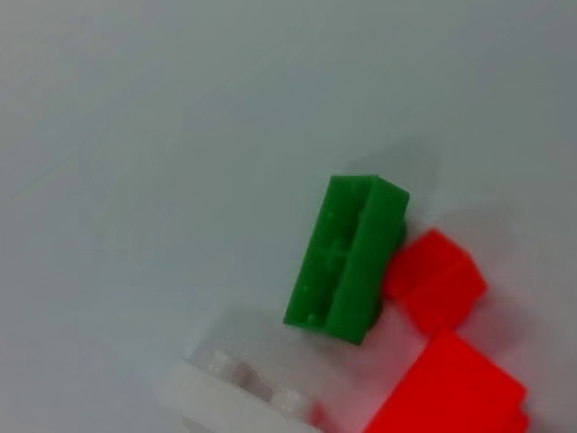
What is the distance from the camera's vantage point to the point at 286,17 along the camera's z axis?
0.211 meters

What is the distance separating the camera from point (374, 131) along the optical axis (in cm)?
20.6

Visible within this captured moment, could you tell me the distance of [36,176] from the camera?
8.17 inches

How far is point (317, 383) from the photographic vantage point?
0.198m

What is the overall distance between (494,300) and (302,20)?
0.071m

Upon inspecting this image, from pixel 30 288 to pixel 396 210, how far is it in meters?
0.077

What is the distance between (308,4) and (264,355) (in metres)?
0.075

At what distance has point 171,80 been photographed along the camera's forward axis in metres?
0.210

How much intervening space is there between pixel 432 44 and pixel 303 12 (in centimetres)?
2.8

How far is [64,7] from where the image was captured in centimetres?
21.4

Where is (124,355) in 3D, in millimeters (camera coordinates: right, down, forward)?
(-33, 28, 200)

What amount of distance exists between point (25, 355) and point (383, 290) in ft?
0.242

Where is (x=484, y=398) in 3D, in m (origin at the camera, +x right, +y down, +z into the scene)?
(0.037, 0.034, 0.185)

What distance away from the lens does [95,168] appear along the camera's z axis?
8.16 inches

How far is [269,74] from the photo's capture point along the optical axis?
0.209 meters

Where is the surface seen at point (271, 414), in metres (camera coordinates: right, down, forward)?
(-0.003, 0.037, 0.186)

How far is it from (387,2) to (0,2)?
0.083 m

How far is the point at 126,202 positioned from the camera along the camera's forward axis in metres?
0.206
